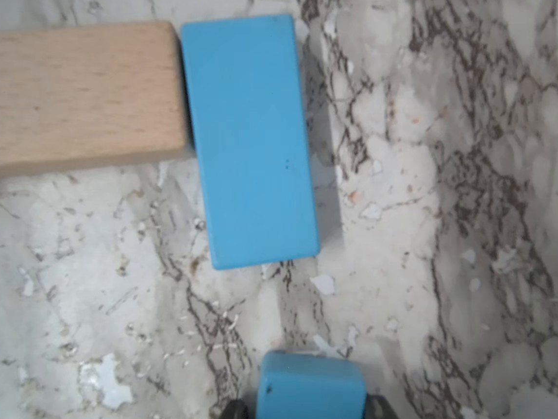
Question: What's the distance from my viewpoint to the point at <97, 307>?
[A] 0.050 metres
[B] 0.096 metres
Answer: B

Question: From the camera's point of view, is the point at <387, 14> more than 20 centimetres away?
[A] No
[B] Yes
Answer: A

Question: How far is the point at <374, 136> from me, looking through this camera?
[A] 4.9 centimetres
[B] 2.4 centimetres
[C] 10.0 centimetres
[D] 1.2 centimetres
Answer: C

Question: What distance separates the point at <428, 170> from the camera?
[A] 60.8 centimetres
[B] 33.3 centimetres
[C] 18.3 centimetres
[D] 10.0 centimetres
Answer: D

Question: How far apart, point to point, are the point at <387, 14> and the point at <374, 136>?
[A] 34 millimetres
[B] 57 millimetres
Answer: A

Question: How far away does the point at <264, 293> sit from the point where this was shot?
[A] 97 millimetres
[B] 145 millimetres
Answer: A

